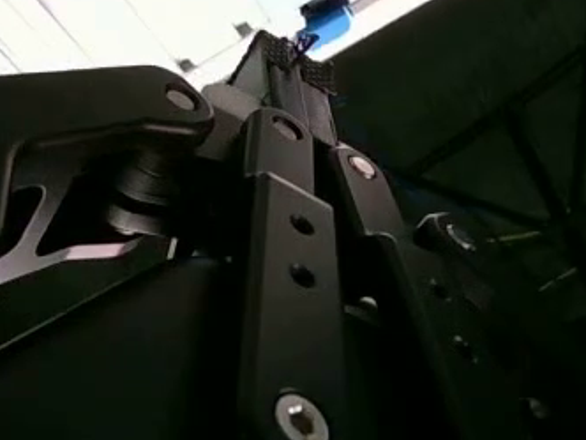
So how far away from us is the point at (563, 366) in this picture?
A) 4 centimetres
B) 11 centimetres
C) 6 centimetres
B
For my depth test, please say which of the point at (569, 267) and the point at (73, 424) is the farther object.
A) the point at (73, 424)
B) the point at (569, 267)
B
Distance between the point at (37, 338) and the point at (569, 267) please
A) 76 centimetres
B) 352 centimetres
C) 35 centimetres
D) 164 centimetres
D
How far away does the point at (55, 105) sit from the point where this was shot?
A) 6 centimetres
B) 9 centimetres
B
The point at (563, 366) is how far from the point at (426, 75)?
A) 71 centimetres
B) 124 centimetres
B
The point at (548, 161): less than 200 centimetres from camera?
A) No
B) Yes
B
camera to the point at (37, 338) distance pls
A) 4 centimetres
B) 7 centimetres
B
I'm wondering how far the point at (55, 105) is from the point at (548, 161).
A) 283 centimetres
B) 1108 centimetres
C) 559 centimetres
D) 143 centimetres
D
